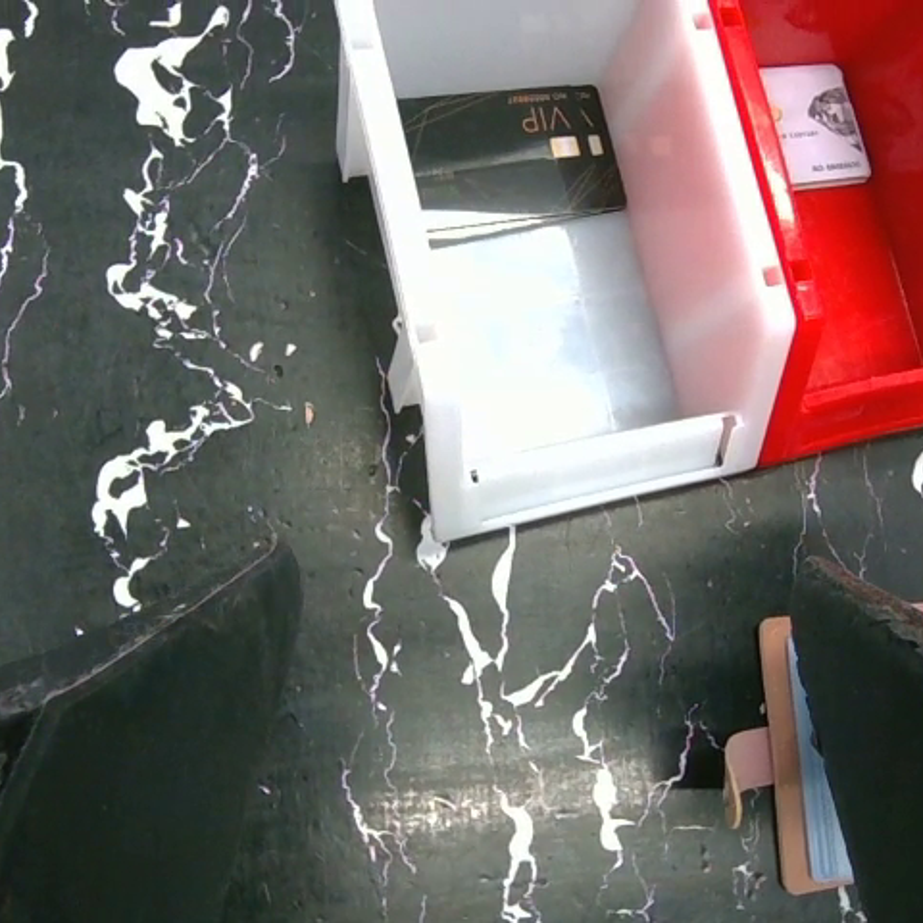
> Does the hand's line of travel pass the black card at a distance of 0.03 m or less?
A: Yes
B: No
B
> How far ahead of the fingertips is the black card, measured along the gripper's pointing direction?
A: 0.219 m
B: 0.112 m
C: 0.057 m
A
